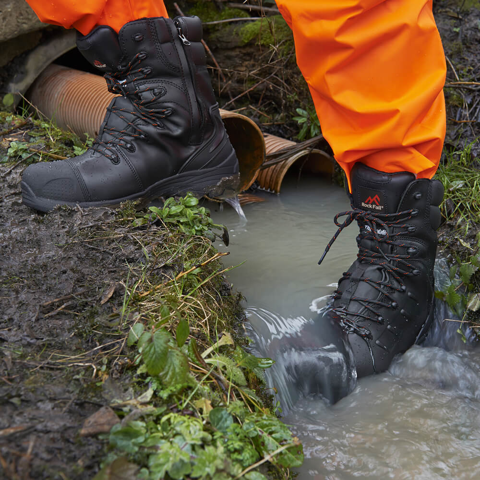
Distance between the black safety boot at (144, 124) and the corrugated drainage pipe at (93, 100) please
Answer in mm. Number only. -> 315
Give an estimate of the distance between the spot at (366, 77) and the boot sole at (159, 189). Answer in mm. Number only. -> 354
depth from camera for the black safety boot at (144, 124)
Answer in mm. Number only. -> 928
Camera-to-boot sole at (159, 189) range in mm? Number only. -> 958
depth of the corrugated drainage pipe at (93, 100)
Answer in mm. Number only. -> 1202
